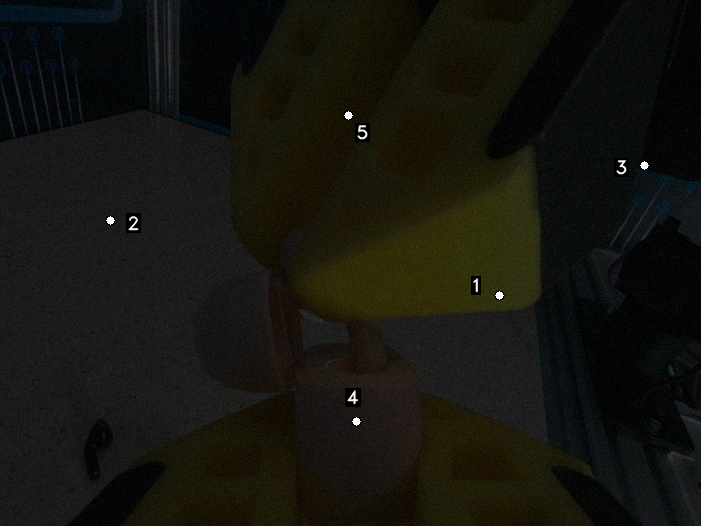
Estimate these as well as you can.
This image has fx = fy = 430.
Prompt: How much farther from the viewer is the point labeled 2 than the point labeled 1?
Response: approximately 15.3 inches

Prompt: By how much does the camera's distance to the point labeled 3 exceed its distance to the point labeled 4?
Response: approximately 1.5 inches

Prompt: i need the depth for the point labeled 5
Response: approximately 3.2 inches

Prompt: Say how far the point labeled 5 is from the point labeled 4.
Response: approximately 2.1 inches

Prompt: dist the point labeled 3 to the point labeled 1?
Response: approximately 2.4 inches

